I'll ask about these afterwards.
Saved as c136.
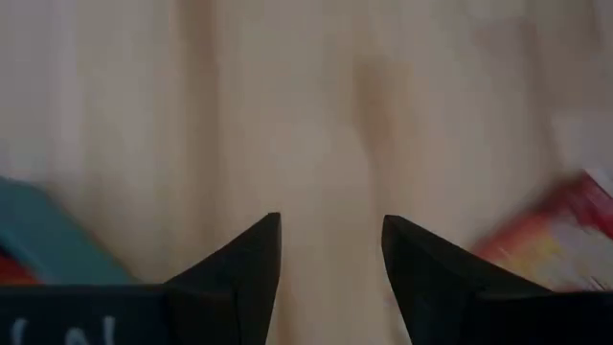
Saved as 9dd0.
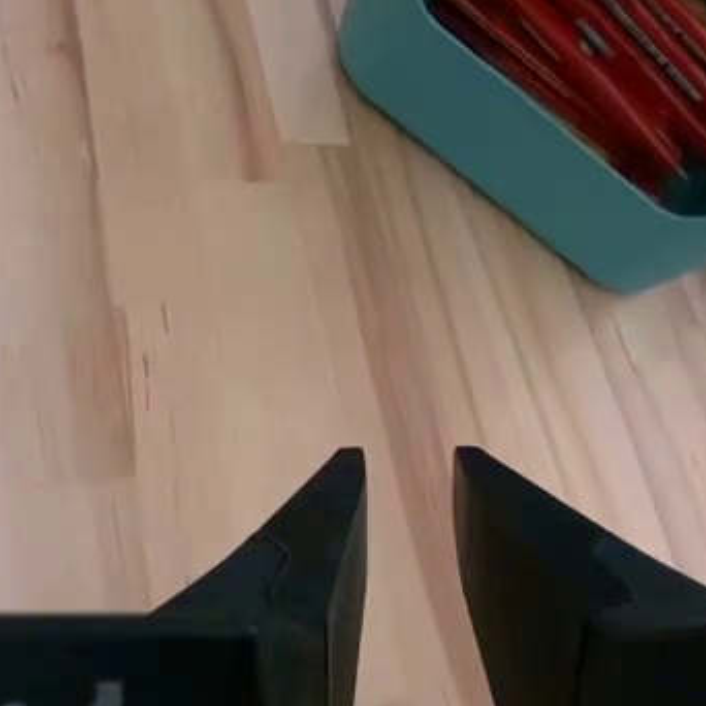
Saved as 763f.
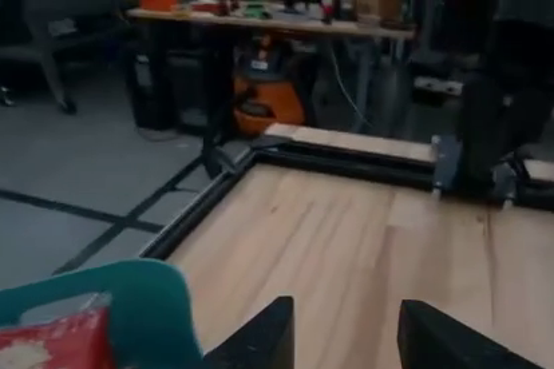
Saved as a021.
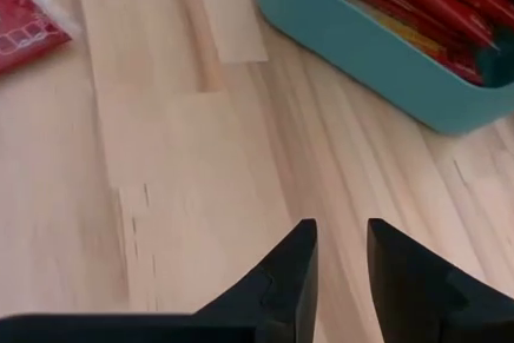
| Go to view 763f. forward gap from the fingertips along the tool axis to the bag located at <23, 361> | 123mm |
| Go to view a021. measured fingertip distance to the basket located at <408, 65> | 213mm |
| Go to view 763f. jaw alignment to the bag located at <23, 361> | Left 186mm, down 100mm |
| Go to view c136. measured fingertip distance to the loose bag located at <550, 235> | 186mm |
